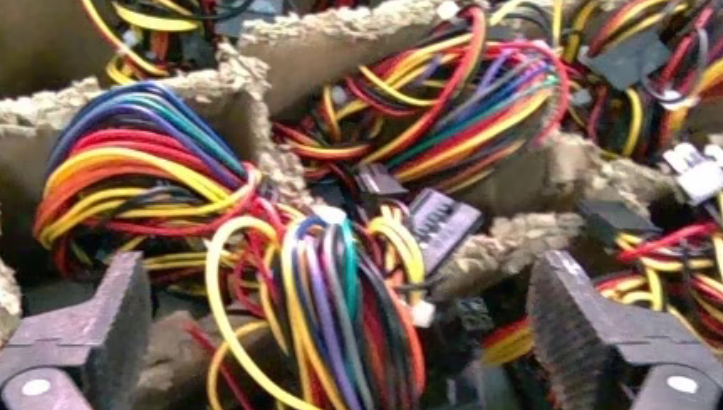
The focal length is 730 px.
Looking at point (332, 350) and point (559, 29), the one further back is point (559, 29).
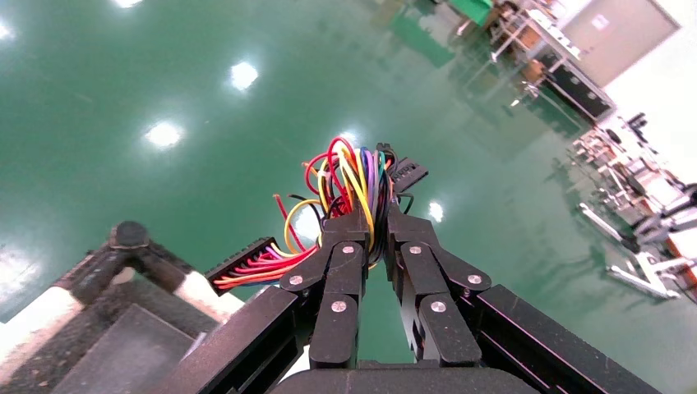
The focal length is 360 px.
Looking at point (238, 136) and point (113, 107), the one further back is point (238, 136).
